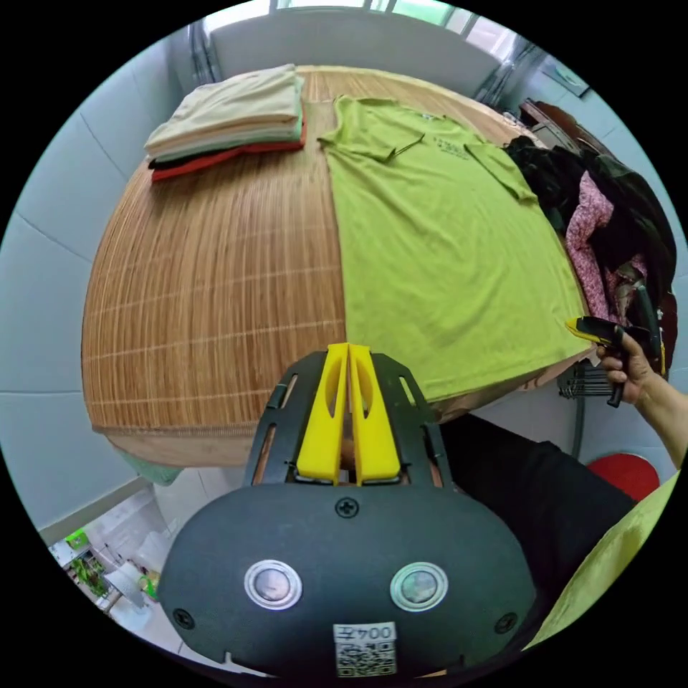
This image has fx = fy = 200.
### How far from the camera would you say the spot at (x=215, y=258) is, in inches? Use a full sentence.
The estimated depth of the spot at (x=215, y=258) from the camera is 9.0 in.

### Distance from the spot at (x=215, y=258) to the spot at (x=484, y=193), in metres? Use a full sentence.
The vector from the spot at (x=484, y=193) to the spot at (x=215, y=258) has a length of 0.546 m.

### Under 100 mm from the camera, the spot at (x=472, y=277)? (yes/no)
no

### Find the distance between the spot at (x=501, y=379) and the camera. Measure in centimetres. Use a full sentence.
The z-distance from the camera to the spot at (x=501, y=379) is 25.9 cm.

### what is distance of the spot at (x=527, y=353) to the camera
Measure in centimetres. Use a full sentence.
The camera is separated from the spot at (x=527, y=353) by 27.4 cm.

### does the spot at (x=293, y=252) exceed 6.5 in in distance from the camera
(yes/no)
yes

